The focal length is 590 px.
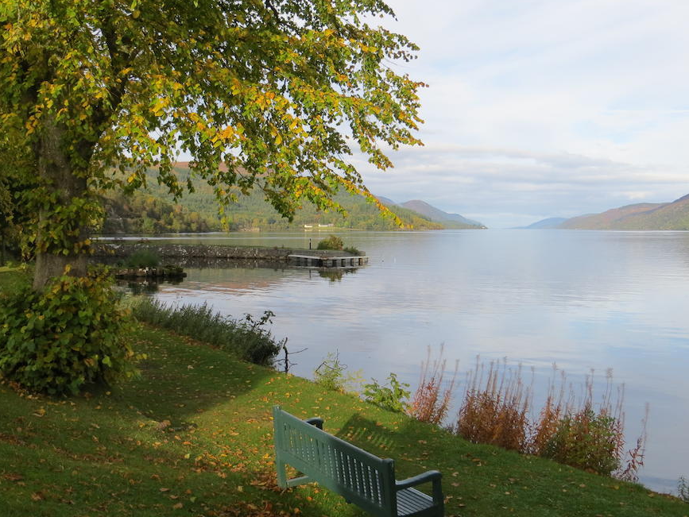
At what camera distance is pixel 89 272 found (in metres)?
10.1

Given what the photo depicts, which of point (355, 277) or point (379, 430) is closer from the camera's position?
point (379, 430)

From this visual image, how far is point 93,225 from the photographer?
36.3 ft

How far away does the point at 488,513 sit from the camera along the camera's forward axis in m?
7.81

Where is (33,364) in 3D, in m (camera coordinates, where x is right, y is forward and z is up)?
(-4.94, 9.33, -1.68)

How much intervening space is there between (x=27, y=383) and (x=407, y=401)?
1051 centimetres

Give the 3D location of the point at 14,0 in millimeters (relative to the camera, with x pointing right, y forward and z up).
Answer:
(-4118, 7215, 3224)

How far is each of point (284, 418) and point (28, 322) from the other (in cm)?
505

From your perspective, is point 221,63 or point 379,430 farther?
point 379,430

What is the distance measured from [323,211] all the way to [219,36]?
3204 mm

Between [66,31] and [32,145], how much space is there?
2.77 metres

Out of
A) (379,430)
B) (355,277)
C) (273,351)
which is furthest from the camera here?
(355,277)

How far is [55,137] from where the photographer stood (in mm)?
9692

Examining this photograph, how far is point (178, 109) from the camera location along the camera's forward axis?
7605mm

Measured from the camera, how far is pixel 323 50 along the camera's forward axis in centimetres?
930

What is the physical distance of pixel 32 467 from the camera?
6.05 meters

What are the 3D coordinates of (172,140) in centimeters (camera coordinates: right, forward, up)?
(-225, 765, 155)

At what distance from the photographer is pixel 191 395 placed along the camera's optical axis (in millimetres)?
12120

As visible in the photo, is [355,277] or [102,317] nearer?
[102,317]

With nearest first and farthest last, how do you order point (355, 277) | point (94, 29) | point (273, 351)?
point (94, 29) → point (273, 351) → point (355, 277)

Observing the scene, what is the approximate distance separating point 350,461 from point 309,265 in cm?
6704

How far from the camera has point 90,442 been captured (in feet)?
25.6

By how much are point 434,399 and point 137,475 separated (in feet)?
26.5
